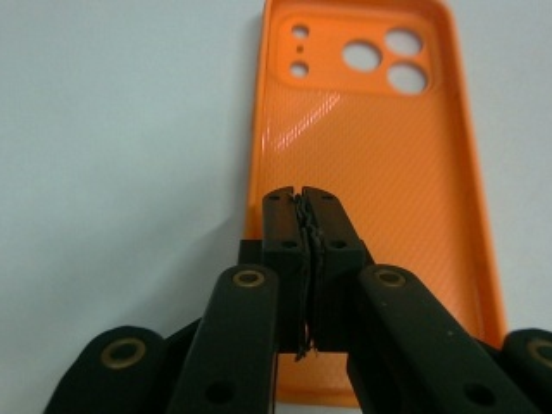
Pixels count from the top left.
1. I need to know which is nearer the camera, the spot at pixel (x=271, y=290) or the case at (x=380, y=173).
the spot at pixel (x=271, y=290)
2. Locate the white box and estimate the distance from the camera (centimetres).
white box not found
